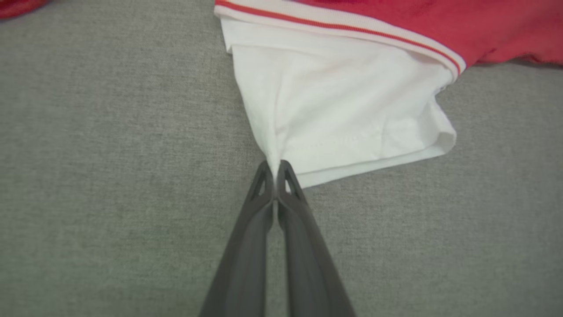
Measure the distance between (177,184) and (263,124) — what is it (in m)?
0.055

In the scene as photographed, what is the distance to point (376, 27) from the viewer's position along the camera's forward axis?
0.436 feet

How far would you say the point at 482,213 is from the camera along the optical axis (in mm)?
129

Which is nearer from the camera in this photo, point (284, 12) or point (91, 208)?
point (91, 208)

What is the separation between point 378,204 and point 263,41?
11.6 cm

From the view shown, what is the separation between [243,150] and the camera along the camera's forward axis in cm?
11.9

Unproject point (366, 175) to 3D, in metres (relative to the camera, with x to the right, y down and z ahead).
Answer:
(0.049, 0.012, 0.124)

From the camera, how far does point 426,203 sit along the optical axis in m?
0.125

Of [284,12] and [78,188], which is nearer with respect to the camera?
[78,188]

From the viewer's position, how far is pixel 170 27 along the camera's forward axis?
0.132 metres

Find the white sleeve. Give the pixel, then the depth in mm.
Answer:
[343,119], 122 mm

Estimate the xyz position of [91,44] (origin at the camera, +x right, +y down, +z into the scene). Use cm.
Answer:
(-11.6, -6.7, 12.5)

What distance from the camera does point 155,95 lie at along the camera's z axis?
0.121m

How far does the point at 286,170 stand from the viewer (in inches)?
3.75

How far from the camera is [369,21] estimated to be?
5.26 inches

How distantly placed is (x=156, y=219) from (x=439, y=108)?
0.169m

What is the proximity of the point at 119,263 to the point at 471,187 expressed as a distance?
0.202m
